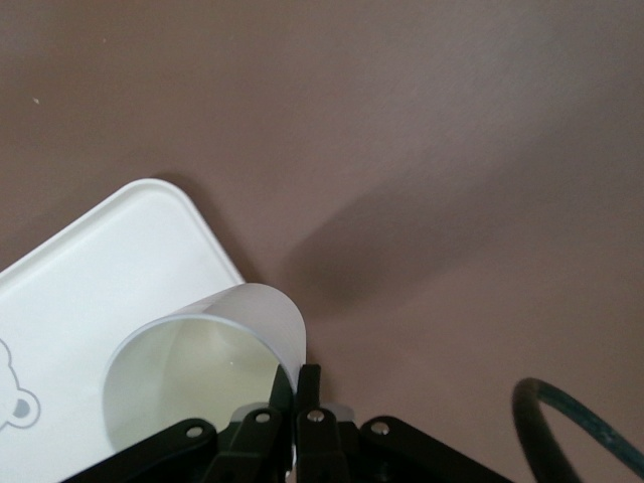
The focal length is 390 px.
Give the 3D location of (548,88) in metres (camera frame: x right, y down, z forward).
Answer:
(0.147, -0.102, 0.253)

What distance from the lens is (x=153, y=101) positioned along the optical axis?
269mm

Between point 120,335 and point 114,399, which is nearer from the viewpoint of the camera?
point 114,399

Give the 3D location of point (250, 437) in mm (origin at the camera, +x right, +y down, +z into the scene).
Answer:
(-21, 54, 107)

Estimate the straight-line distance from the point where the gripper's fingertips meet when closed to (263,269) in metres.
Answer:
0.124

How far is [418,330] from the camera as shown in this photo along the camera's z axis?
0.901 feet

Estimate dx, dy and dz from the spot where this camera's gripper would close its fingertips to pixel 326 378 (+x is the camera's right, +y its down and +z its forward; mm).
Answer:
(12, 39, 118)

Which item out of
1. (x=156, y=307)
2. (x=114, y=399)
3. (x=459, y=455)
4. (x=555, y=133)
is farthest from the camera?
(x=156, y=307)

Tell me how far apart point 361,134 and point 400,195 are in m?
0.049

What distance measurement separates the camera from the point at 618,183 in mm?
257

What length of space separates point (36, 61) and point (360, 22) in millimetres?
227

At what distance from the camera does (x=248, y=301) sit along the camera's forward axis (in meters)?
0.173

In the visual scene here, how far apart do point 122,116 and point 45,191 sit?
0.262 ft

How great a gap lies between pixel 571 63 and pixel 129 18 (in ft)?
0.974

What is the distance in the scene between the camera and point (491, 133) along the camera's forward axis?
0.258 metres

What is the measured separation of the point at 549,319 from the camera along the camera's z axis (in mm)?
268

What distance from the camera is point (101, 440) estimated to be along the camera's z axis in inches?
11.62

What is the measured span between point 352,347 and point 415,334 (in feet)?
0.148

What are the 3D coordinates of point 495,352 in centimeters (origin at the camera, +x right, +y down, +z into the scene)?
(12.1, 7.7, 27.3)

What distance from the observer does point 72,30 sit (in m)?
0.267

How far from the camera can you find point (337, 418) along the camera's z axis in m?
0.126

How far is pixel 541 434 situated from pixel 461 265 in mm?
117

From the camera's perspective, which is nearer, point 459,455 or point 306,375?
point 459,455

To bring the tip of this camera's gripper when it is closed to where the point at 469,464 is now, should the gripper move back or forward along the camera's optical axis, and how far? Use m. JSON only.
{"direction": "back", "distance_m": 0.070}

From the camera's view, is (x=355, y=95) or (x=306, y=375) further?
(x=355, y=95)

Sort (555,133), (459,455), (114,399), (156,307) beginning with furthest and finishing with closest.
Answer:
(156,307)
(555,133)
(114,399)
(459,455)

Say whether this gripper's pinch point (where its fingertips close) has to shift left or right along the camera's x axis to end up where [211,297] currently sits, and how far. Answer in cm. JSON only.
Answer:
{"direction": "left", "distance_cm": 4.2}
